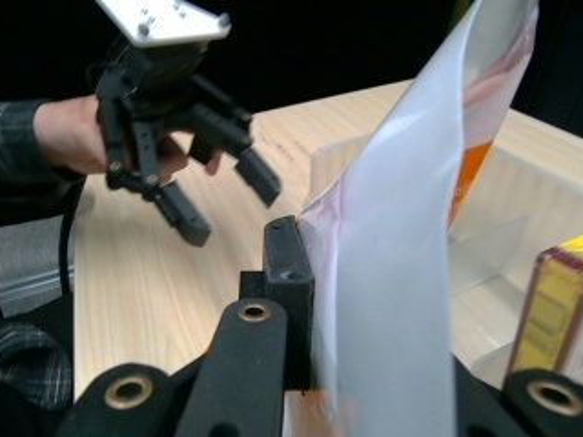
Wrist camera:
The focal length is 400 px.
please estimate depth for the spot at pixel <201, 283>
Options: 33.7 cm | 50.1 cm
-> 33.7 cm
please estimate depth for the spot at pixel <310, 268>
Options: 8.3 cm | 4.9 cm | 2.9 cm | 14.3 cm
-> 8.3 cm
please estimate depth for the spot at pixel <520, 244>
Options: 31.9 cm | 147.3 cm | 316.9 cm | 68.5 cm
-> 31.9 cm
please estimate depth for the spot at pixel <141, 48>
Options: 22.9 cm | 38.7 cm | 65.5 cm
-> 22.9 cm
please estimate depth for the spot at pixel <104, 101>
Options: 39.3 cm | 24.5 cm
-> 24.5 cm
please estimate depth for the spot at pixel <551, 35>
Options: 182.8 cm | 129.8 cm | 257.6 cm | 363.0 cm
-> 129.8 cm
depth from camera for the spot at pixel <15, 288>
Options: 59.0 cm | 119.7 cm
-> 119.7 cm
